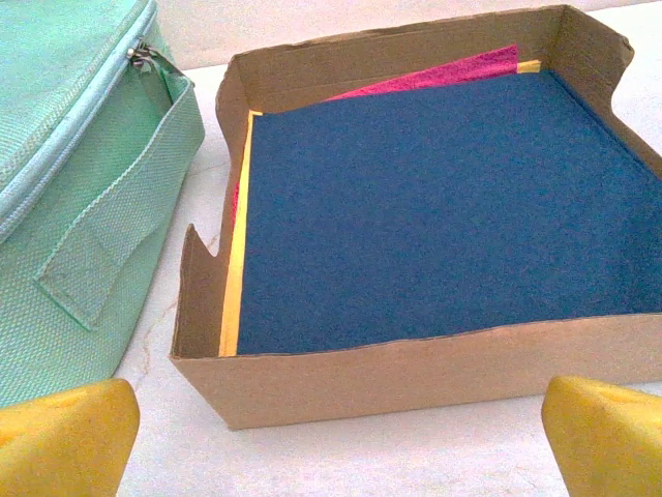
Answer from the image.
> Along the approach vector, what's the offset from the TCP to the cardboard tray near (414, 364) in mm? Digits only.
24
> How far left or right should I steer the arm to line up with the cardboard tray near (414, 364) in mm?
right by 23
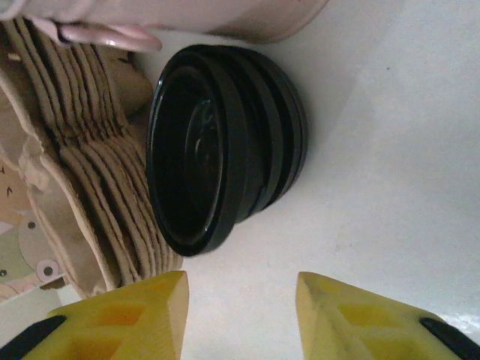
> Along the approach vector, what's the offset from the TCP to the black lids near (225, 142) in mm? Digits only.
27
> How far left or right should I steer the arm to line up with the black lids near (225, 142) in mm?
left by 6
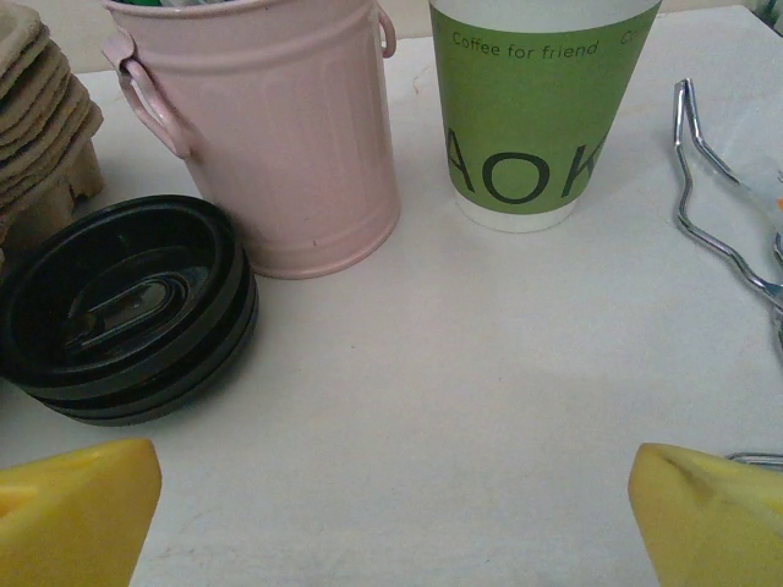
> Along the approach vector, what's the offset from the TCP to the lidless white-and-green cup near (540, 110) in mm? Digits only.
112
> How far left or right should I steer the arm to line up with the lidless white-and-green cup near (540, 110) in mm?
right by 51
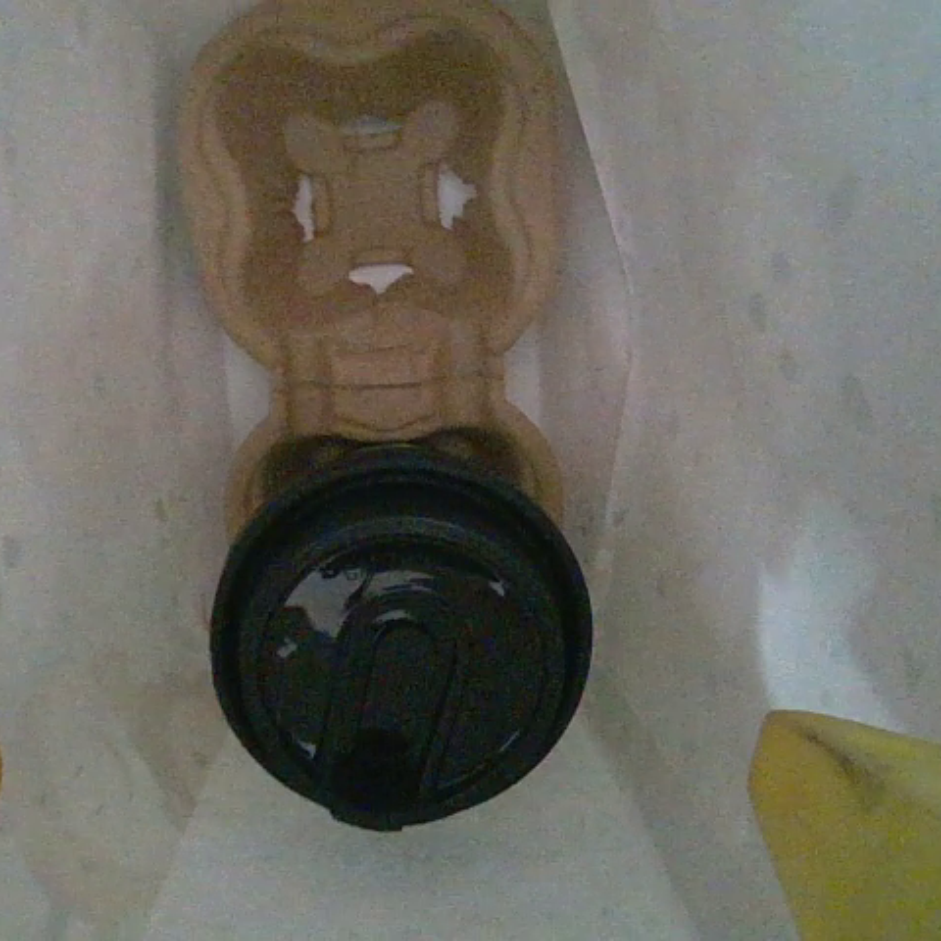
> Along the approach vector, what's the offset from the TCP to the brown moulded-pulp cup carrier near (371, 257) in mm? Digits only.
185
